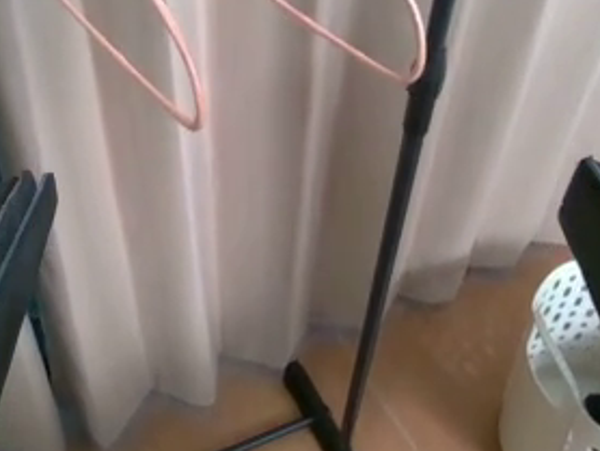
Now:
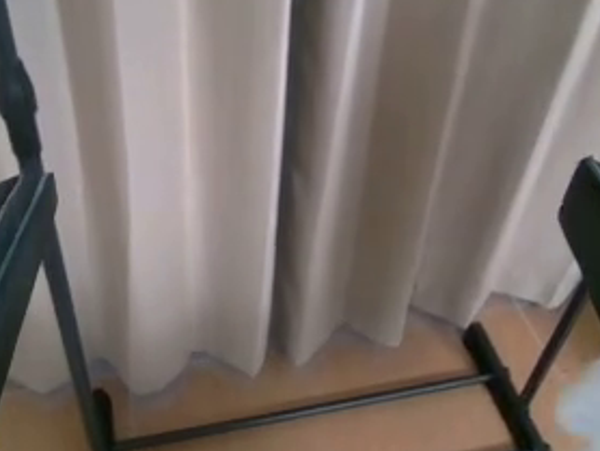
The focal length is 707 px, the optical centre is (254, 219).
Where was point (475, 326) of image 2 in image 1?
[293, 366]
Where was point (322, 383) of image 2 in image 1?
out of view
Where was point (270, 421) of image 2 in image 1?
out of view
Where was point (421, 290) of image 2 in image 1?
[232, 337]
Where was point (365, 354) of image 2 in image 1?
[182, 417]
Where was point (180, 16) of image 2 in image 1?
out of view
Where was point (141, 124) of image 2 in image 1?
out of view
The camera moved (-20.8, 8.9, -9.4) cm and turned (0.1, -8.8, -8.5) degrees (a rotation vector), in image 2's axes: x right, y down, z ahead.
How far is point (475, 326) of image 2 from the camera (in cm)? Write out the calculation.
Same point in image 1: (293, 366)
Lens distortion: small
Without the rotation = (293, 366) rotated by (-0.1, 8.8, 8.5) degrees = (380, 382)
Parallax in x = 380 - 475 = -95 px
Pixels from centre = 380 - 254 = 126 px
Depth = (focal length * move right - pixels from centre * move ahead) / parallax = (707 * (-20.8) - 126 * (-9.4)) / (-95) = (-14705.6 - (-1184.4)) / (-95) = -13521.2 / (-95) = 142.3 cm
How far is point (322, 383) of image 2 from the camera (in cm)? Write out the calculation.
Same point in image 1: out of view, so can't triangulate
Depth: about 135.7 cm
